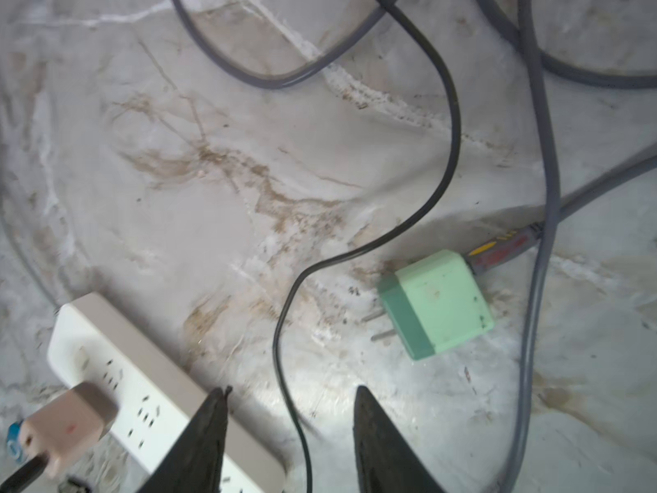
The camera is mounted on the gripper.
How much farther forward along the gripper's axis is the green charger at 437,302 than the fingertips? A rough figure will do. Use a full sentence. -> Looking down the gripper's axis, the fingertips are behind the green charger at 437,302 by 5 cm.
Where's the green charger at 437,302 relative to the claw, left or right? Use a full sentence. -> Relative to my fingers, the green charger at 437,302 is on my right.
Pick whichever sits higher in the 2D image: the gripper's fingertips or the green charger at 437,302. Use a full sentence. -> The green charger at 437,302 is higher in the 2D image.
